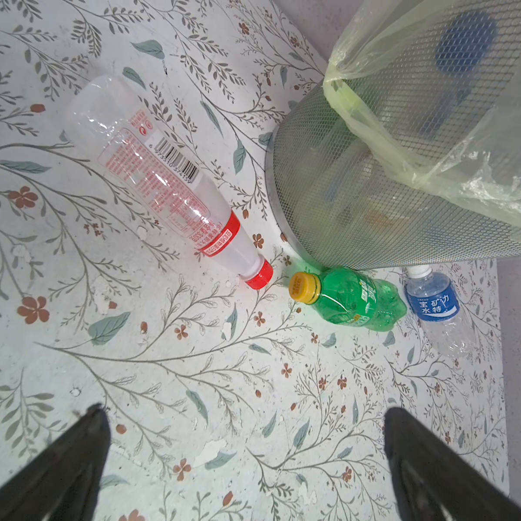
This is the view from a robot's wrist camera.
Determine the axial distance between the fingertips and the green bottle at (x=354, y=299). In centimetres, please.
19.7 cm
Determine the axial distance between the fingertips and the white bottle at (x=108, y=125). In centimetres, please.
14.4 cm
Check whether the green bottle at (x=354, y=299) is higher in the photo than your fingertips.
yes
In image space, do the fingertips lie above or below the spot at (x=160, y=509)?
above
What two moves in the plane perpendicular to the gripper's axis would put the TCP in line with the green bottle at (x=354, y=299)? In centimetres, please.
10.7 cm right, 8.9 cm down
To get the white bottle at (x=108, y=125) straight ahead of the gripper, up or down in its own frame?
up
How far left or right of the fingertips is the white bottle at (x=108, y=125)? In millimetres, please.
95 mm left
